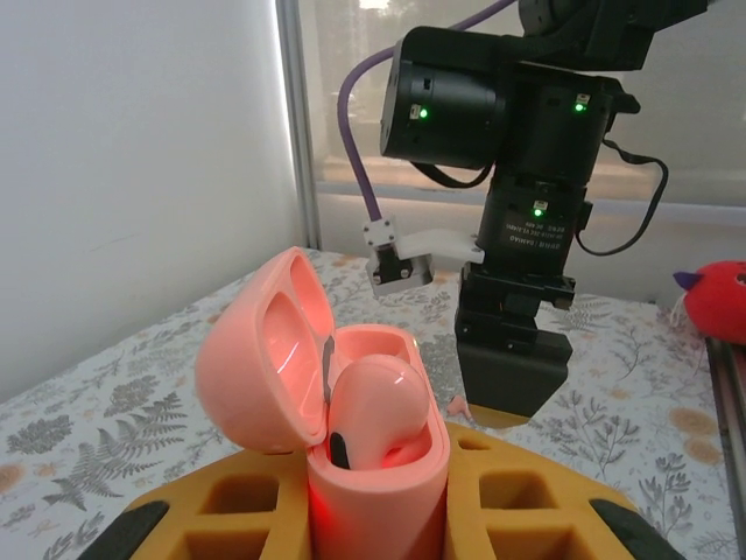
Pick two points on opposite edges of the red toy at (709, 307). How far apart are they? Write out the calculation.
Actual span ~ 8.5 cm
Endpoints: (709, 265), (709, 335)
Span in pixels = 335 - 265 = 70 px
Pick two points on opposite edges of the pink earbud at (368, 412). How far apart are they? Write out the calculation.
Actual span ~ 1.7 cm
Endpoints: (329, 412), (428, 412)
Span in pixels = 428 - 329 = 99 px
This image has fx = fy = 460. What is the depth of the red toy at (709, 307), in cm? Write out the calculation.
Depth = focal length * actual span / span in pixels = 460 * 8.5 / 70 = 55.9 cm
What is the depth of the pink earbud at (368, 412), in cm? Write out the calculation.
Depth = focal length * actual span / span in pixels = 460 * 1.7 / 99 = 7.9 cm
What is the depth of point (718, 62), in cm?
61.2
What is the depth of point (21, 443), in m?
0.464
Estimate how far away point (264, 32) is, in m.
0.829
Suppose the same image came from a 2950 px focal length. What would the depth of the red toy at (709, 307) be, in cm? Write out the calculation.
Depth = focal length * actual span / span in pixels = 2950 * 8.5 / 70 = 358.2 cm
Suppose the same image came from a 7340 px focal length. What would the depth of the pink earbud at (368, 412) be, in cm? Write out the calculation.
Depth = focal length * actual span / span in pixels = 7340 * 1.7 / 99 = 126.0 cm
